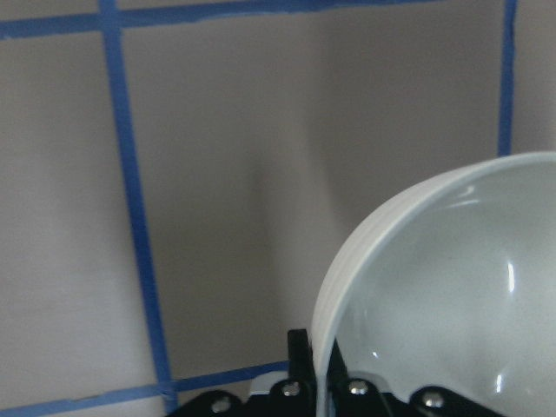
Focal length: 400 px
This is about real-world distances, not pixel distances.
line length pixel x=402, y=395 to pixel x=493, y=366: 0.051 m
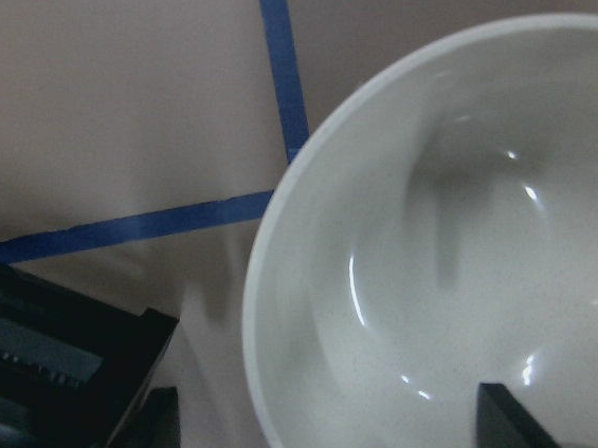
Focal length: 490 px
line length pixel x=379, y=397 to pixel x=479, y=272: 0.062 m
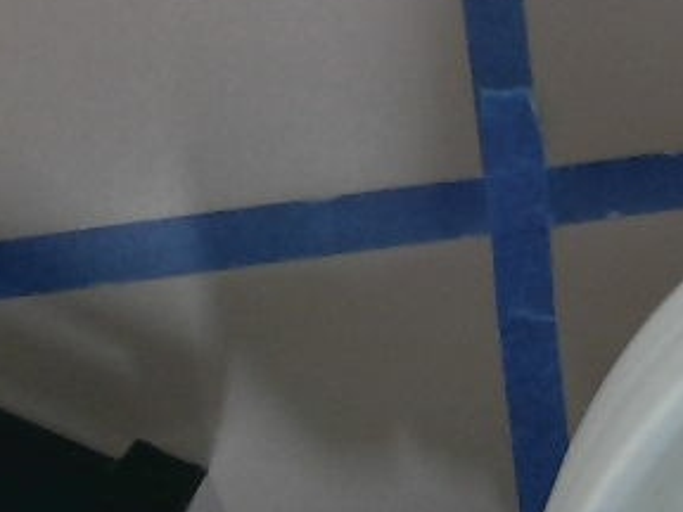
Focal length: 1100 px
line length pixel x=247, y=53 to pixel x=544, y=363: 0.072 m
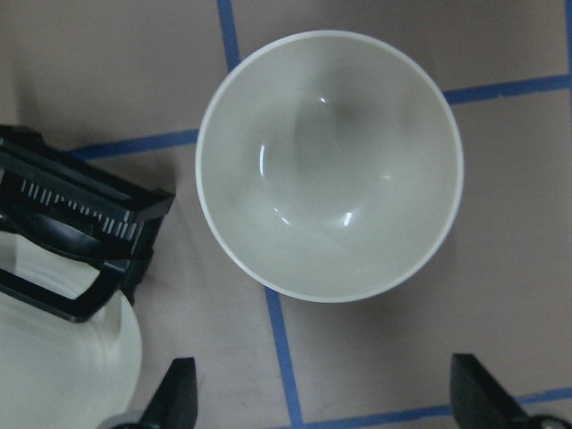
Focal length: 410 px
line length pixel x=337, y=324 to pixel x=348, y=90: 0.160 m
